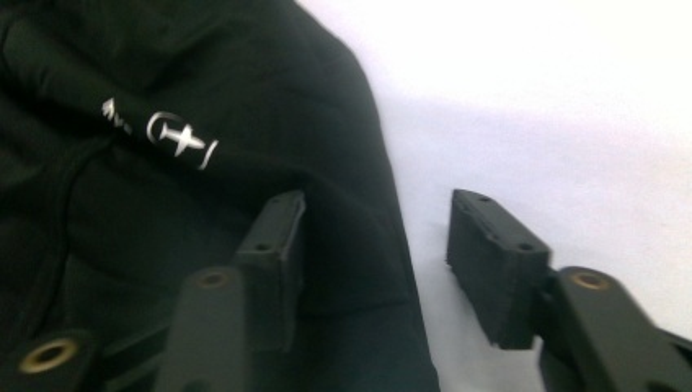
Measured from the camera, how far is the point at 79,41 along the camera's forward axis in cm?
17.4

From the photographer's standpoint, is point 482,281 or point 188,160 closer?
point 482,281

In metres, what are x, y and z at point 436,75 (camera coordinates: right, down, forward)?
(0.041, -0.054, 0.160)

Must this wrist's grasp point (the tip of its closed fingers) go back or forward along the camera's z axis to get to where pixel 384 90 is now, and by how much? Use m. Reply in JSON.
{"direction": "forward", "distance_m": 0.049}

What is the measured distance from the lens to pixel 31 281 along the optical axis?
5.04 inches

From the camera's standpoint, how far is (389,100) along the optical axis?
0.520 ft

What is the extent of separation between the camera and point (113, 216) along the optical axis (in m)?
0.133

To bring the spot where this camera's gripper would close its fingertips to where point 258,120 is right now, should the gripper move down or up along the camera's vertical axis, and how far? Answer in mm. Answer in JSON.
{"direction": "up", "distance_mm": 36}

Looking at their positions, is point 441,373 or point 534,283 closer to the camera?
point 534,283

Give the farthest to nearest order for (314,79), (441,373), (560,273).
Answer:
(314,79) → (441,373) → (560,273)

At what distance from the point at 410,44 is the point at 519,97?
56mm

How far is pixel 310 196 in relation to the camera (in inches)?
4.61

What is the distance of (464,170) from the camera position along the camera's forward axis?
14.2 cm

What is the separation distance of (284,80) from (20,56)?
0.424 ft

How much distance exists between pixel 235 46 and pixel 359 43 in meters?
0.059

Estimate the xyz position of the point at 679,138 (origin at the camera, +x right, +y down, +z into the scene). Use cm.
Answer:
(12.6, -2.2, 13.3)

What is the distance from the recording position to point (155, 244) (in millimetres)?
128

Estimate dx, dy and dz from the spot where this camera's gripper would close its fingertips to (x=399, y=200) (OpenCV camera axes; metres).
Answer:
(0.012, -0.005, 0.024)

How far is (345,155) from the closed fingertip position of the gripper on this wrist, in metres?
0.028

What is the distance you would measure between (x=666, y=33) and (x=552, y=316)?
15.9 centimetres

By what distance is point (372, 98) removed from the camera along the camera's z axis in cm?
15.1

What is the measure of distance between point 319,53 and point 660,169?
14.2cm

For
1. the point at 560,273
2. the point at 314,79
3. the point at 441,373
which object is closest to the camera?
the point at 560,273

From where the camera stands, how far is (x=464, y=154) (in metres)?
0.144

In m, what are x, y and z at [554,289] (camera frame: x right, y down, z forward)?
(0.039, 0.018, 0.065)

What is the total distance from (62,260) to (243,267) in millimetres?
104

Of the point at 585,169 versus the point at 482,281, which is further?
the point at 585,169
